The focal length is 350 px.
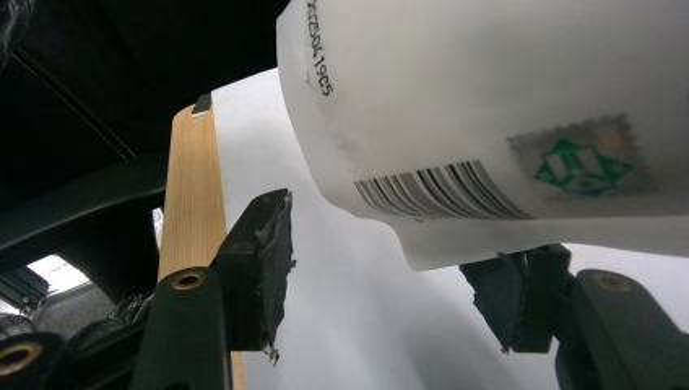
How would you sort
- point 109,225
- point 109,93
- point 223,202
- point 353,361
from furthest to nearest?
point 109,93 > point 109,225 > point 223,202 > point 353,361

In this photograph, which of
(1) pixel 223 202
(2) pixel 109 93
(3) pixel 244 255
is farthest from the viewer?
(2) pixel 109 93

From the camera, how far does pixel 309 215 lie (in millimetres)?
202

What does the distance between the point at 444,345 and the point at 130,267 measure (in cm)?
34.9

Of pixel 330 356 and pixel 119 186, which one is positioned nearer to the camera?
pixel 330 356

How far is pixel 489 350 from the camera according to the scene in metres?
0.128

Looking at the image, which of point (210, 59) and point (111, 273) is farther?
point (210, 59)

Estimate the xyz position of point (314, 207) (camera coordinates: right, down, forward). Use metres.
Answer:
(-0.017, 0.007, 0.206)

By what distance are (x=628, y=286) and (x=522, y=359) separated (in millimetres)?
71

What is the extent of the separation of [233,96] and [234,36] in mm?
651

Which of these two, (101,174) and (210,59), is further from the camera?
(210,59)

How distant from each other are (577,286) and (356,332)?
0.095 meters

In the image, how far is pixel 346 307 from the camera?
153 millimetres

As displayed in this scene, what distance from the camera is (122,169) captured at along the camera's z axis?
1.197 feet

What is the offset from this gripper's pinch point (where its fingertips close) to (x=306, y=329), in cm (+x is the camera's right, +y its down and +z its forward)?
(-2.5, 4.9, 3.8)

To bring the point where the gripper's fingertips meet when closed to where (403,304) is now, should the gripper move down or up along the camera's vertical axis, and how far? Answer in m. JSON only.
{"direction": "down", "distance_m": 0.038}

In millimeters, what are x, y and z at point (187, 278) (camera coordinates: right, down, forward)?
(-31, 17, 70)

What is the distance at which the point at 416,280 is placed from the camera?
155 mm

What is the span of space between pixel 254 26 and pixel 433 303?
930 millimetres

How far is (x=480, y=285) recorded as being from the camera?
9.1 cm

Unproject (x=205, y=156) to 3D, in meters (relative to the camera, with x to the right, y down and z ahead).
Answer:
(-0.117, -0.033, 0.300)

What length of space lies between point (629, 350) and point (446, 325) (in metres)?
0.090

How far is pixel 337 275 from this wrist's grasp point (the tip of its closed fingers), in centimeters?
6.3

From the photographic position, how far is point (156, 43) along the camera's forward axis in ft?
2.805

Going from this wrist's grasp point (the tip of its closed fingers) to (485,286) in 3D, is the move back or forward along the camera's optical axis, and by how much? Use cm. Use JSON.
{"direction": "back", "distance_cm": 2.4}

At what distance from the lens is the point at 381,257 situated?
0.169 meters

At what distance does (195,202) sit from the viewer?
0.252m
